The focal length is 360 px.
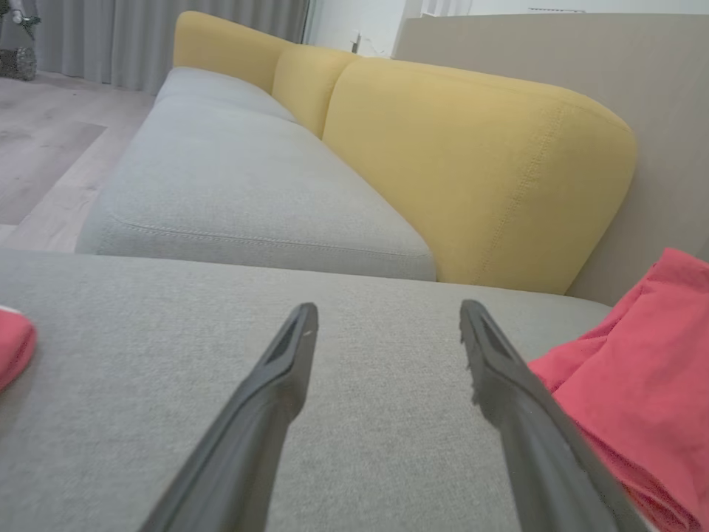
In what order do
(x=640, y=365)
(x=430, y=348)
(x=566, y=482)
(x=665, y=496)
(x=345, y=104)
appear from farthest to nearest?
(x=345, y=104)
(x=430, y=348)
(x=640, y=365)
(x=665, y=496)
(x=566, y=482)

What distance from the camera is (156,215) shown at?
499mm

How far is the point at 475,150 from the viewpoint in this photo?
0.68 metres

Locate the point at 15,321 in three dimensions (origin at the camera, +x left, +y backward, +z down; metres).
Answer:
(0.192, -0.211, 0.031)

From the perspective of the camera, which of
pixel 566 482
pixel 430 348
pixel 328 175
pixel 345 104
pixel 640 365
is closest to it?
pixel 566 482

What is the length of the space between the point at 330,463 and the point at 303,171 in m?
0.66

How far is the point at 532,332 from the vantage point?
1.287ft

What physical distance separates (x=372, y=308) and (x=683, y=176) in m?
0.69

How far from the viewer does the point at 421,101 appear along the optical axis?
2.879 feet

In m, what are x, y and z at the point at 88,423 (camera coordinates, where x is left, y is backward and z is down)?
(0.135, -0.186, 0.080)

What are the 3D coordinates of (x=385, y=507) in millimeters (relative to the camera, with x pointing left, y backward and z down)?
(-16, -181, 126)

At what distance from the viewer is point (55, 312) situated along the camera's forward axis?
25.4 centimetres

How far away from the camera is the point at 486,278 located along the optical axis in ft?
2.21

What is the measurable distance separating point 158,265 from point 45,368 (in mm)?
149

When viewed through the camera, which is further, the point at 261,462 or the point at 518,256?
the point at 518,256

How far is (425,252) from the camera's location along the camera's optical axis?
27.40 inches

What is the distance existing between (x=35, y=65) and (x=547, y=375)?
3483mm

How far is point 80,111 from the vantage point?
2106 mm

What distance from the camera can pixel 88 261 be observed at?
330 millimetres

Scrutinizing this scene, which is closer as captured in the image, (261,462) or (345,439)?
(261,462)

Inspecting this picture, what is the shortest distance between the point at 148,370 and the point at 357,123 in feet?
3.70

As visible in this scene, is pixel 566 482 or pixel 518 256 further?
pixel 518 256

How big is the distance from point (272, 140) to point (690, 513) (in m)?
1.01
